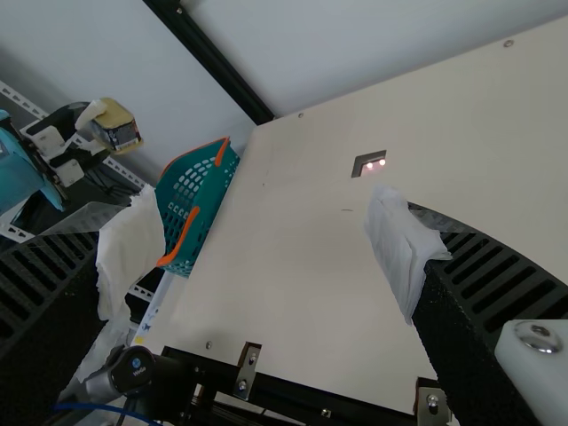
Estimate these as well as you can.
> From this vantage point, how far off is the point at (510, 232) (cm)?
41.8 centimetres
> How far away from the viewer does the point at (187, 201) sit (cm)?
105.9 centimetres
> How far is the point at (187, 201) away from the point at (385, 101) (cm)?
64.6 centimetres
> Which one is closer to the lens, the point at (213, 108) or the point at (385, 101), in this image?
the point at (385, 101)
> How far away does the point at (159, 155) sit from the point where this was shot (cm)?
134.0 centimetres
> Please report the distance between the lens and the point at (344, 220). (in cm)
58.8 centimetres
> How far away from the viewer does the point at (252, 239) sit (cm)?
71.3 centimetres
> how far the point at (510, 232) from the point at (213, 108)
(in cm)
83.5 centimetres
